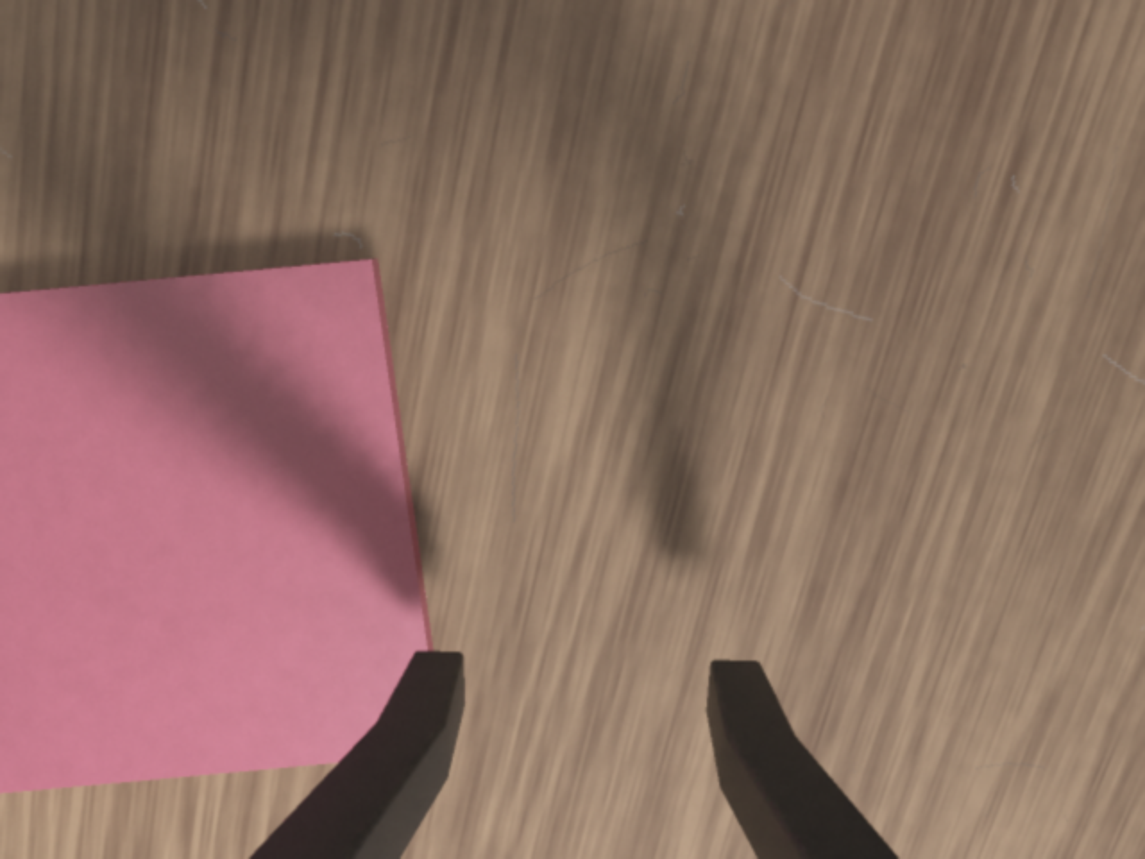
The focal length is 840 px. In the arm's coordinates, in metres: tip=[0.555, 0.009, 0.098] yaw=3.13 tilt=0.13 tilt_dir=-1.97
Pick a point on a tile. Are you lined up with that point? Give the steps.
Tile: pixel (201, 525)
Where the gripper would land: (582, 625)
Error right in the picture ≈ -0.062 m
Error up in the picture ≈ 0.019 m
Picture right, in the arm's axes = (cos(yaw), sin(yaw)) = (cos(3.13), sin(3.13)) = (-1.000, 0.012)
Picture up, in the arm's axes = (-sin(yaw), cos(yaw)) = (-0.012, -1.000)
Move = error right × picture right + error up × picture up = -0.062 × (-1.000, 0.012) + 0.019 × (-0.012, -1.000) = (0.062, -0.020) m
Target = tip + move = (0.555, 0.009) + (0.062, -0.020) = (0.617, -0.011) m
Length of the move = √(0.062² + (-0.020)²) = 0.065 m
Lined up (within 0.02 m)? 0.065 ≥ 0.02, so no
